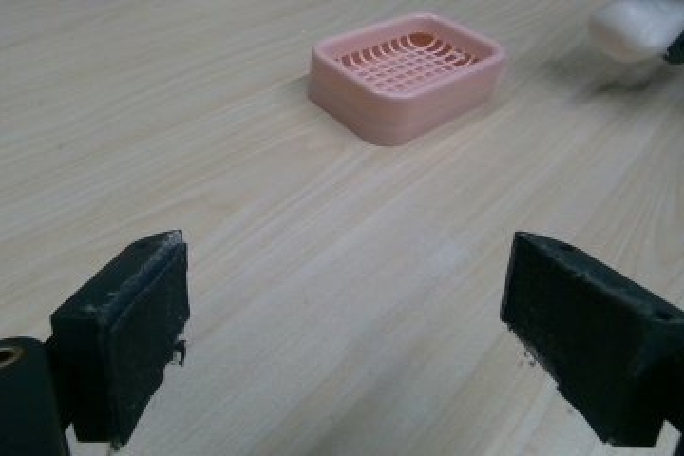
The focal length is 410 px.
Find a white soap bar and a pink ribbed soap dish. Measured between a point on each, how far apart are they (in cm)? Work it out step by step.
White soap bar: pixel (635, 25), depth ≈ 26.2 cm
Pink ribbed soap dish: pixel (403, 73), depth ≈ 28.8 cm
Difference in the image plane ≈ 14.5 cm
Depth difference = 28.8 − 26.2 = 2.6 cm
Distance = √(difference in the image plane² + depth difference²) = √(14.5² + 2.6²) = 14.7 cm
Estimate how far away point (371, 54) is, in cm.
29.9
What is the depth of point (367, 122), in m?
0.252
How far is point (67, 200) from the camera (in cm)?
21.4
